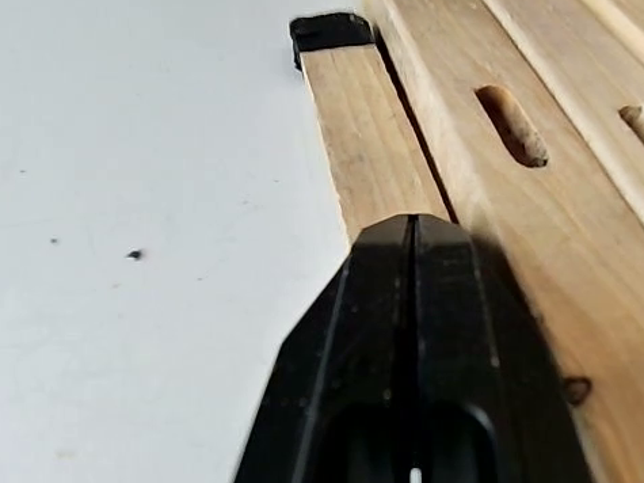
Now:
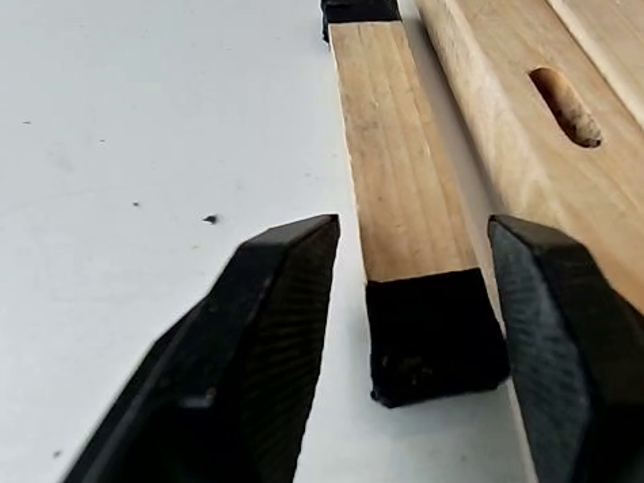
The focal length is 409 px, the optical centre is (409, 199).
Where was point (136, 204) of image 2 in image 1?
[53, 240]
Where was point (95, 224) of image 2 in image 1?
[8, 262]
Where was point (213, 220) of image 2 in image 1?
[137, 255]
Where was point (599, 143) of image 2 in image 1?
[546, 162]
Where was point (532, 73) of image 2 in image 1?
[478, 92]
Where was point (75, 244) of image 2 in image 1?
out of view
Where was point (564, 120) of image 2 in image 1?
[513, 139]
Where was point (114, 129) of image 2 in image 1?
[38, 159]
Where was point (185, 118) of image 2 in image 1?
[116, 145]
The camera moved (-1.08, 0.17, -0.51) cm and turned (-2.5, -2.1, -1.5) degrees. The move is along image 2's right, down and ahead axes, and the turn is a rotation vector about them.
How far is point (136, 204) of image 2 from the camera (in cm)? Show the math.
Same point in image 1: (53, 240)
Lens distortion: small
Without the rotation = (53, 240) rotated by (2.5, 2.1, 1.5) degrees = (79, 212)
Parallax in x = 79 - 136 = -57 px
Pixels from centre = 79 - 409 = -330 px
Depth = (focal length * move right - pixels from centre * move ahead) / parallax = (409 * (-1.08) - (-330) * (-0.51)) / (-57) = (-441.72 - 168.3) / (-57) = -610.02 / (-57) = 10.7 cm
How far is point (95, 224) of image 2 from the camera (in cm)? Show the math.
Same point in image 1: (8, 262)
Lens distortion: small
Without the rotation = (8, 262) rotated by (2.5, 2.1, 1.5) degrees = (37, 232)
Parallax in x = 37 - 95 = -58 px
Pixels from centre = 37 - 409 = -372 px
Depth = (focal length * move right - pixels from centre * move ahead) / parallax = (409 * (-1.08) - (-372) * (-0.51)) / (-58) = (-441.72 - 189.72) / (-58) = -631.44 / (-58) = 10.9 cm
